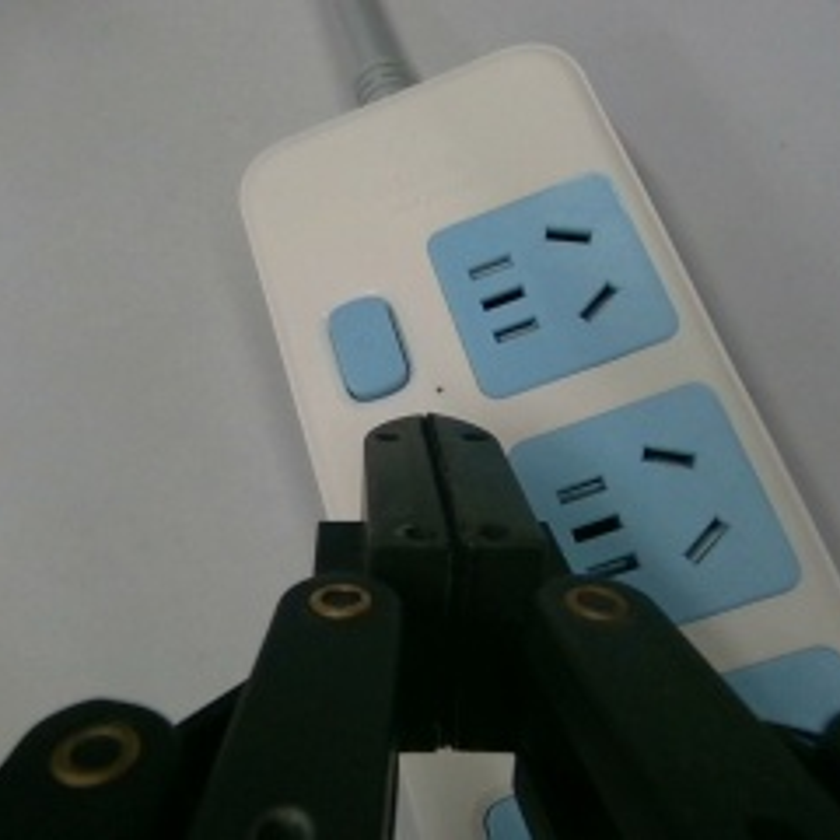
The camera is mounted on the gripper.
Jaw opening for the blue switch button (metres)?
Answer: About 0.012 metres.
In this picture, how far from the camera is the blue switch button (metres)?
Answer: About 0.135 metres.
